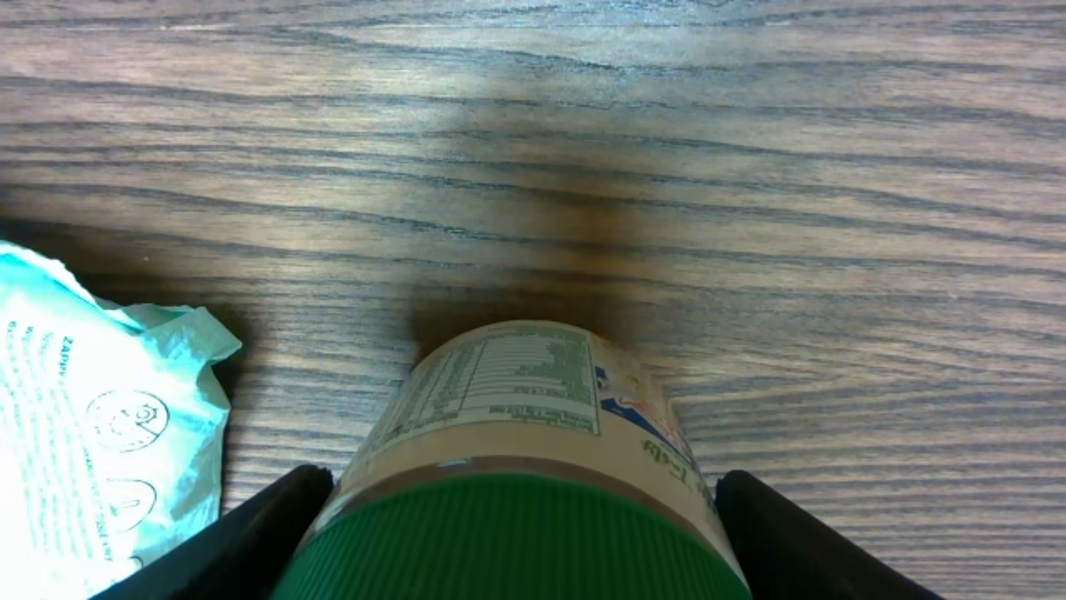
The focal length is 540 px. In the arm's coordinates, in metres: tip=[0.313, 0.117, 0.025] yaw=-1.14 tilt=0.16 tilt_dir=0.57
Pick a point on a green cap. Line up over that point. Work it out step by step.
Green cap: pixel (475, 535)
Going straight down, the gripper lands at: (531, 409)
Error right in the image ≈ -0.005 m
Error up in the image ≈ 0.019 m (measured parallel to the ground, though from here the point appears below the landing spot)
Image right, in the arm's axes = (cos(yaw), sin(yaw)) = (cos(-1.14), sin(-1.14)) = (0.418, -0.909)
Image up, in the arm's axes = (-sin(yaw), cos(yaw)) = (0.909, 0.418)
Move = error right · image right + error up · image up = -0.005 · (0.418, -0.909) + 0.019 · (0.909, 0.418) = (0.015, 0.012) m
Goal = tip + move = (0.313, 0.117) + (0.015, 0.012) = (0.328, 0.129) m
Length of the move = √(0.015² + 0.012²) = 0.019 m
Lined up to begin with (within 0.02 m)? 0.019 < 0.02, so yes
